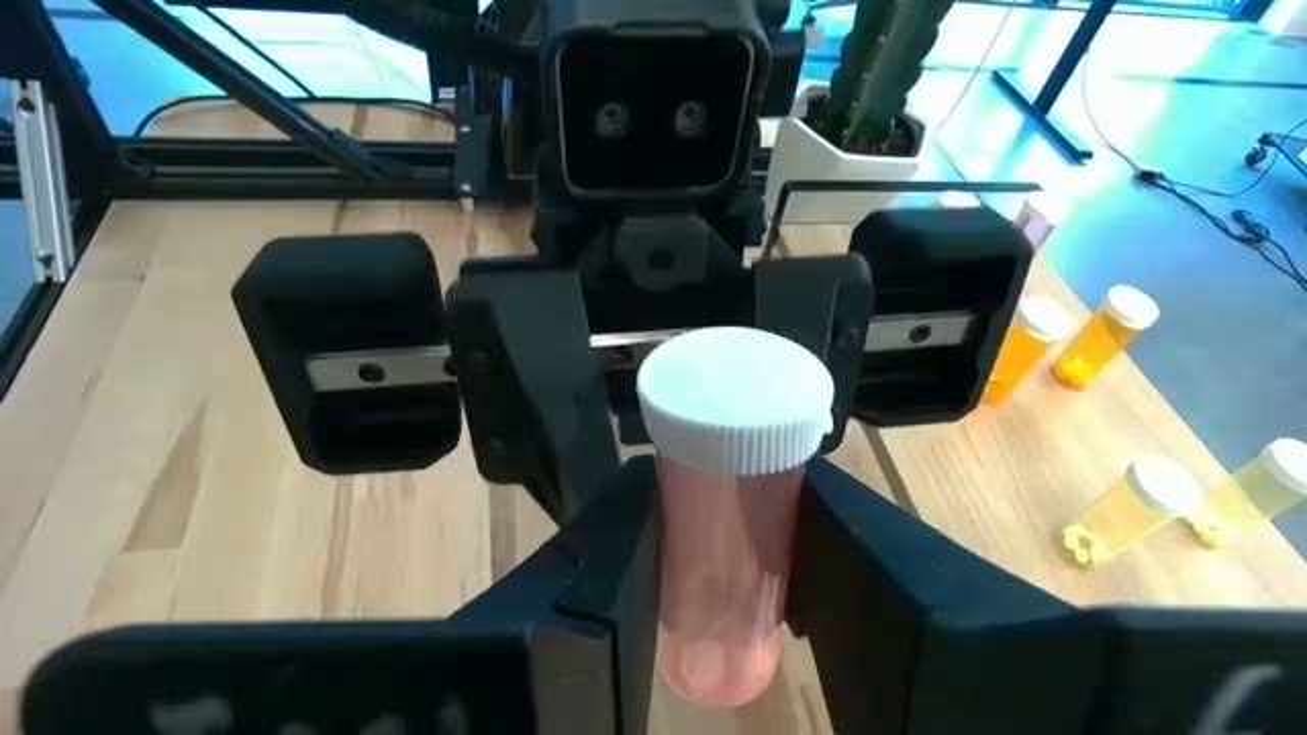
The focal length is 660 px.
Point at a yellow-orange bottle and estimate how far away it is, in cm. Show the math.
Location: (1128, 313)
Edge pixels: (1057, 379), (1143, 294)
Span in the image = √((1143 − 1057)² + (379 − 294)²) = 121 px
Actual span ≈ 6.4 cm
Distance from the camera = focal length × actual span / span in the image = 660 × 6.4 / 121 = 34.9 cm
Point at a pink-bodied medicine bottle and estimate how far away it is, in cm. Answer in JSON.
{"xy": [738, 388], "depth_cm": 9.0}
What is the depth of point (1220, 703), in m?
0.037
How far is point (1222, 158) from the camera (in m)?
3.002
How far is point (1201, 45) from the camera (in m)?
3.815
